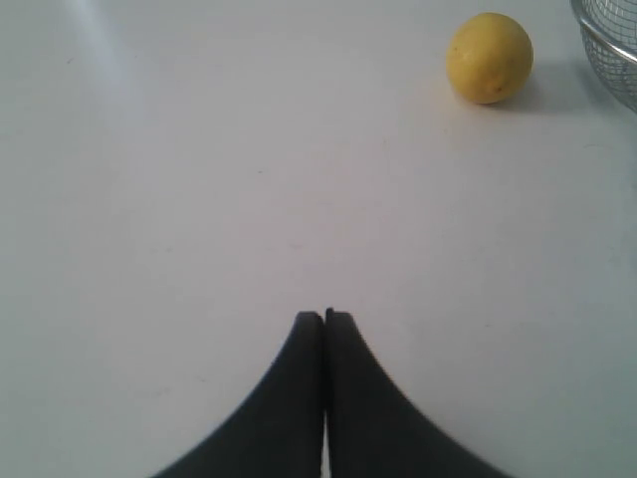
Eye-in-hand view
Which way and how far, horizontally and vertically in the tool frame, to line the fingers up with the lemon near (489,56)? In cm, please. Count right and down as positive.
[10.8, -5.7]
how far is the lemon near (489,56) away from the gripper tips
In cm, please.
26.0
